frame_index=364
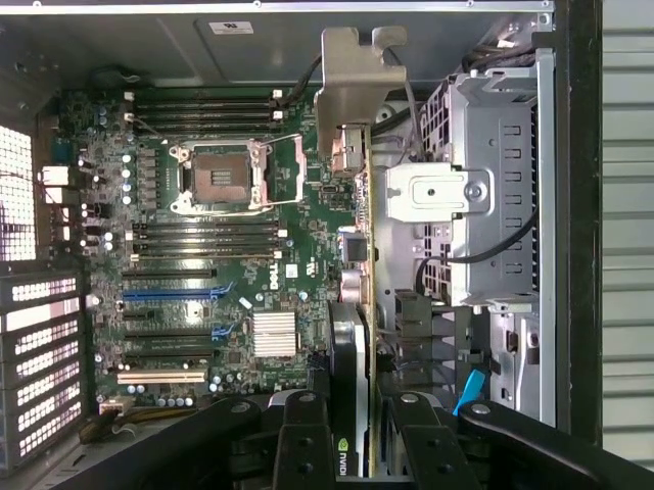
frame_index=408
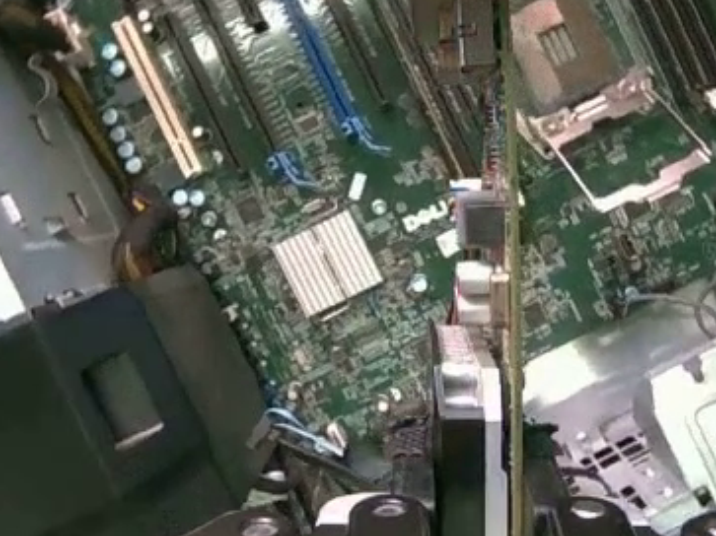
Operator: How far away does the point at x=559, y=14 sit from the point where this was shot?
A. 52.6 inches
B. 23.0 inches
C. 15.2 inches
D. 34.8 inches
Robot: C
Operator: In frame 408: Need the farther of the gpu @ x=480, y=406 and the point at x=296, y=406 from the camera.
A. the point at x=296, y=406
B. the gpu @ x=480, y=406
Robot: A
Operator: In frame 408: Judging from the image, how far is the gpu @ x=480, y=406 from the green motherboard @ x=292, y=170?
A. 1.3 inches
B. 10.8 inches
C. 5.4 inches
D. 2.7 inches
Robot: B
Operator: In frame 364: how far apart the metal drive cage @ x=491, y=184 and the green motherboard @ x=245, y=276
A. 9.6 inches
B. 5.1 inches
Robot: A
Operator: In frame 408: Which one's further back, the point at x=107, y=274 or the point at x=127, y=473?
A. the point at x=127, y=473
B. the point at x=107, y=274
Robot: B
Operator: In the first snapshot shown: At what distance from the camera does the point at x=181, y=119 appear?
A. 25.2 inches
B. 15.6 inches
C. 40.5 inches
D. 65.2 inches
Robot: B
